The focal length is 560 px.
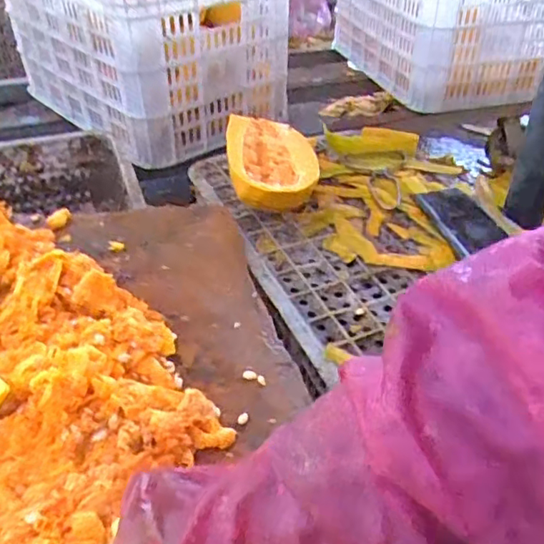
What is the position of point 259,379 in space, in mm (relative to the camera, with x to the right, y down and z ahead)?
(-10, 95, 501)

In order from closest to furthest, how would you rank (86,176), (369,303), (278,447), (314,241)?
1. (278,447)
2. (369,303)
3. (314,241)
4. (86,176)

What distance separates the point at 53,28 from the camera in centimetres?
99.7

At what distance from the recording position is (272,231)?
722 mm

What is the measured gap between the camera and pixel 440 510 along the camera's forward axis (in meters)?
0.21

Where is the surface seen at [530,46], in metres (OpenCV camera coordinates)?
(0.526, -0.459, 1.125)

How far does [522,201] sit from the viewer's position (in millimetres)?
741

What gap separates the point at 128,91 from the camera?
2.969 feet

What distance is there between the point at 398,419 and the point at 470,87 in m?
1.10

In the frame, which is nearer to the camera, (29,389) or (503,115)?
(29,389)

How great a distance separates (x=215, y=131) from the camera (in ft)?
3.36

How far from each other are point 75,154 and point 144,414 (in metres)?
0.64

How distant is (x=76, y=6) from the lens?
2.960 ft

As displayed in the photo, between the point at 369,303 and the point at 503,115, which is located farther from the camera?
the point at 503,115

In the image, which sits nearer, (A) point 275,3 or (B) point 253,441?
(B) point 253,441

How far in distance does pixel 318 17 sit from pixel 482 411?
6.818 feet

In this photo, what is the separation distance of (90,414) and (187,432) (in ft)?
0.24

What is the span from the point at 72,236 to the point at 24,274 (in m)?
0.15

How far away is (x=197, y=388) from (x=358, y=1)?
1086mm

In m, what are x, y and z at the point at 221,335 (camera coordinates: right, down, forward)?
(-0.047, 0.061, 0.544)

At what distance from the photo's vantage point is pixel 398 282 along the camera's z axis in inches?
25.31

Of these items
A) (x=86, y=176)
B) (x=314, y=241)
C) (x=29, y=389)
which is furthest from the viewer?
(x=86, y=176)

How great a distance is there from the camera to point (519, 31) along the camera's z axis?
107.2 cm
